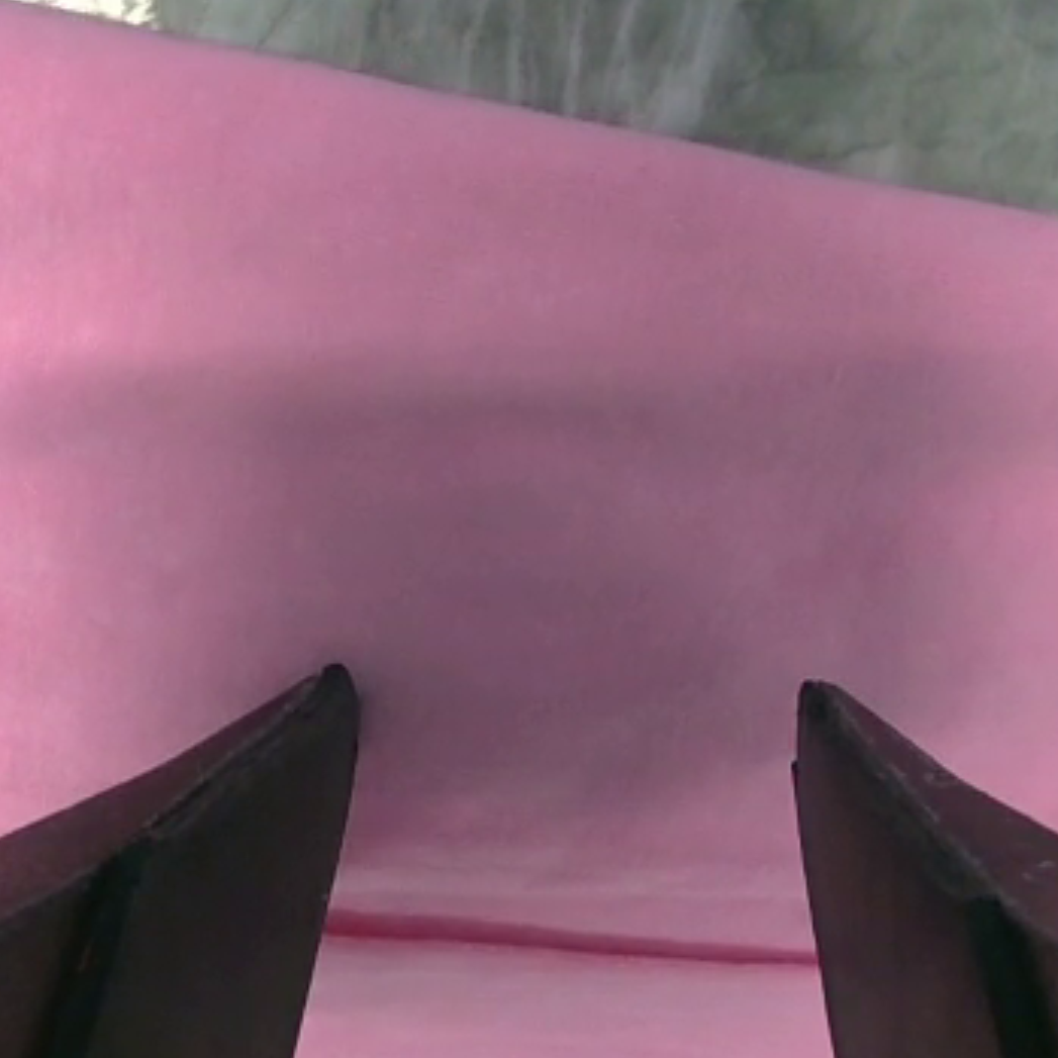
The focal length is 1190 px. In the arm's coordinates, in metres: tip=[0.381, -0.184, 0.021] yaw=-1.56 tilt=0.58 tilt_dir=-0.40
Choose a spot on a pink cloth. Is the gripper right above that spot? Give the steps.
Pink cloth: at (619, 374)
Spot straight below the gripper: (554, 676)
Error right in the picture ~ 0.007 m
Error up in the picture ~ 0.040 m
Picture right, in the arm's axes = (cos(yaw), sin(yaw)) = (cos(-1.56), sin(-1.56)) = (0.011, -1.000)
Picture up, in the arm's axes = (-sin(yaw), cos(yaw)) = (1.000, 0.011)
Move = error right * picture right + error up * picture up = 0.007 * (0.011, -1.000) + 0.040 * (1.000, 0.011) = (0.040, -0.007) m
Target = tip + move = (0.381, -0.184) + (0.040, -0.007) = (0.421, -0.191) m
Distance to move = sqrt(0.040**2 + (-0.007)**2) = 0.041 m
Lined up (within 0.02 m)? 0.041 >= 0.02, so no
